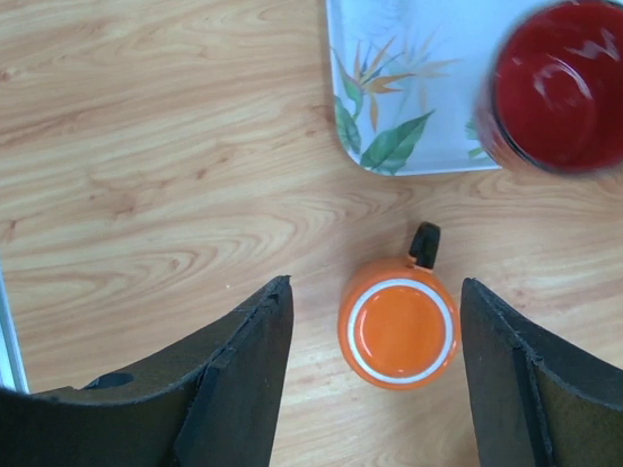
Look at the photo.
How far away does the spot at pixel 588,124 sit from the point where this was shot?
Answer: 0.263 m
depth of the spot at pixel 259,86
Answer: 0.414 m
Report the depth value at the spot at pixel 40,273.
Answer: 0.434 m
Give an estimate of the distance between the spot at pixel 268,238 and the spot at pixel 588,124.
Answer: 0.256 m
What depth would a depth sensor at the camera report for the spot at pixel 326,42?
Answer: 0.408 m
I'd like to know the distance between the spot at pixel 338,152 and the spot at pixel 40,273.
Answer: 0.264 m
